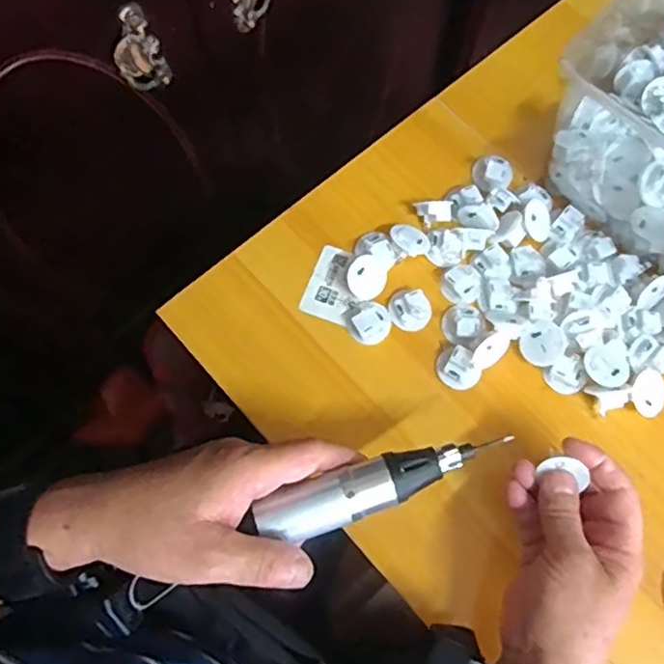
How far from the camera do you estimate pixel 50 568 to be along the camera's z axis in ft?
1.13

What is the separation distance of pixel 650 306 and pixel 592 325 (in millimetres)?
54

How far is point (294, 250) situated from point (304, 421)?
0.446 feet

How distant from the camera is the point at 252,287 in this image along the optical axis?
0.49 m

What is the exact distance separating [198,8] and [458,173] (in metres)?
0.26

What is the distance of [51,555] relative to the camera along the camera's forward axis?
0.34 metres

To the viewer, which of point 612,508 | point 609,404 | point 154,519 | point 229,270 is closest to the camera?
point 154,519

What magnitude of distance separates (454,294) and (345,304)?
0.279 ft

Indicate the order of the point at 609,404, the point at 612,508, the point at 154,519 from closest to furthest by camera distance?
1. the point at 154,519
2. the point at 612,508
3. the point at 609,404

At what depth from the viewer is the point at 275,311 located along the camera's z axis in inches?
19.02

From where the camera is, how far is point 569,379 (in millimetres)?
455

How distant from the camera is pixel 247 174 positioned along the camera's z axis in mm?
775

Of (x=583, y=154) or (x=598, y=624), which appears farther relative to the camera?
(x=583, y=154)

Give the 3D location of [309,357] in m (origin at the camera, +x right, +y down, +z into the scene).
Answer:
(-0.016, 0.019, 0.476)

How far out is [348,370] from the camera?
0.47 m

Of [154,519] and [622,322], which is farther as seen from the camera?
[622,322]

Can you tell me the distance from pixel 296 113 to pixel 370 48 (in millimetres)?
111

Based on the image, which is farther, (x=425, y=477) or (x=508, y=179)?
(x=508, y=179)

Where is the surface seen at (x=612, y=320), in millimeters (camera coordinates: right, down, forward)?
(215, -9, 469)

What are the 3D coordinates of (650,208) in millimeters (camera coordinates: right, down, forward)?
(226, -87, 432)

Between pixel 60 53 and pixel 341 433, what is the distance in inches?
13.65

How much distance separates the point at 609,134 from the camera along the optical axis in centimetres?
46.5

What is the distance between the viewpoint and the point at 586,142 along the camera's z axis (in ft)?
1.47
